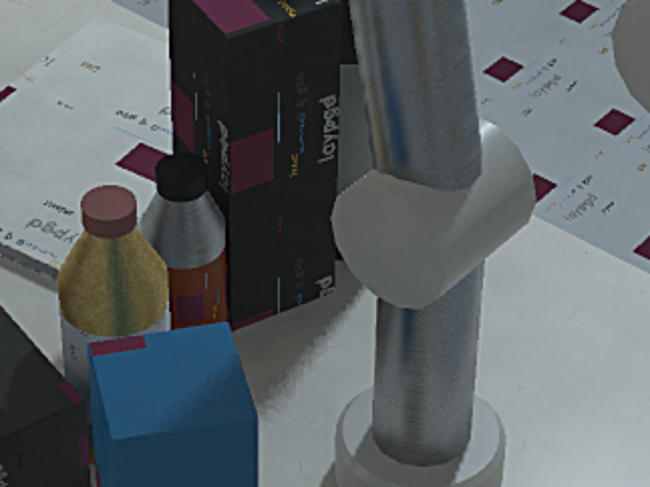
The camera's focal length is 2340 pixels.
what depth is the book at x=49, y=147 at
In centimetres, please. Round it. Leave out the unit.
156

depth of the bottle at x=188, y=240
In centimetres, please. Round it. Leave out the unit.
135

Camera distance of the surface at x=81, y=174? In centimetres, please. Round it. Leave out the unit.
154

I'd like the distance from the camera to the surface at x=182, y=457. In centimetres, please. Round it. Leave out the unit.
113

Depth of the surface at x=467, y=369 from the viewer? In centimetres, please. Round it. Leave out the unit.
127

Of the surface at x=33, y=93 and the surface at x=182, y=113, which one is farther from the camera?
surface at x=33, y=93

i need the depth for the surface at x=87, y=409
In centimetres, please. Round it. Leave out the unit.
132

